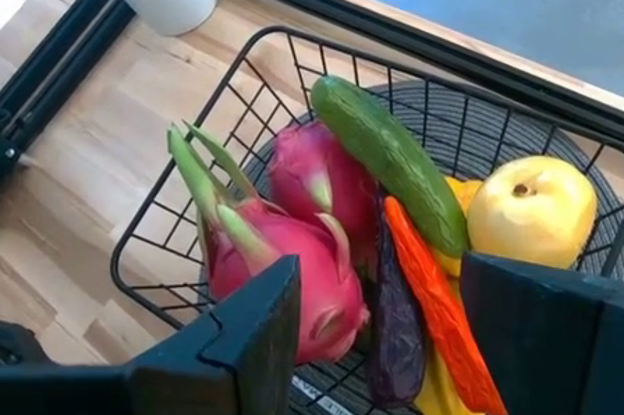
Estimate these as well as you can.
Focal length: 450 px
Q1. gripper aperture needed for the green cucumber at (387, 159)?
Options: 3.1 inches | 1.5 inches
A1. 1.5 inches

Q2. Taking depth into account, what's the distance between the yellow pear at (531, 208) and the green cucumber at (387, 159)?
Options: 2.7 inches | 3.9 inches | 5.7 inches | 8.4 inches
A2. 3.9 inches

Q3. Check the length of the green cucumber at (387, 159).
Options: 13.9 inches | 3.0 inches | 6.4 inches
A3. 6.4 inches

